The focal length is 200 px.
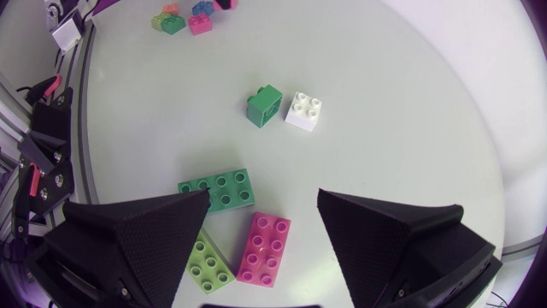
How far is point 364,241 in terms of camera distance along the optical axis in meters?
0.063

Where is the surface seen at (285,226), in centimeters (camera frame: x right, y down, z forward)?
(1.6, 6.7, 14.9)

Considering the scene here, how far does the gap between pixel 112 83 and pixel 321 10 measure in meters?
0.422

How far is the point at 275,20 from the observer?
29.7 cm

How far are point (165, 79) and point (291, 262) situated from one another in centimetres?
25.6

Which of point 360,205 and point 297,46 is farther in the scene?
point 297,46

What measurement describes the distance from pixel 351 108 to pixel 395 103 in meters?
0.093

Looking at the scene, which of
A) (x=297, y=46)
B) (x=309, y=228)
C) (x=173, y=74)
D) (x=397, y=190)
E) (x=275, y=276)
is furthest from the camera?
(x=297, y=46)

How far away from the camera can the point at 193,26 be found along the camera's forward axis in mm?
245

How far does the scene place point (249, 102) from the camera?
181mm

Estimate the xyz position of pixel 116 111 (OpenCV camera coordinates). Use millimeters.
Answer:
(-194, -42, 195)

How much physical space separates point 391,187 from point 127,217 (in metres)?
0.245

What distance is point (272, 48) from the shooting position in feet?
0.857

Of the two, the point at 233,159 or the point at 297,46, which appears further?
the point at 297,46

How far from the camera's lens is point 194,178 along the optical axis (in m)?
0.177

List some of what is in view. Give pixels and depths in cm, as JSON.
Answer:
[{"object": "long green brick", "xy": [218, 190], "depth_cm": 15.7}, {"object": "white brick", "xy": [303, 112], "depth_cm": 19.7}, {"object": "long pink brick", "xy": [266, 249], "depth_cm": 14.2}, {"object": "lone green brick", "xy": [263, 105], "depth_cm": 18.2}, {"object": "long lime brick", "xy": [209, 264], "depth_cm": 13.1}]

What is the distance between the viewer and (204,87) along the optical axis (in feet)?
0.723

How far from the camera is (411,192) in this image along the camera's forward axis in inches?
7.70
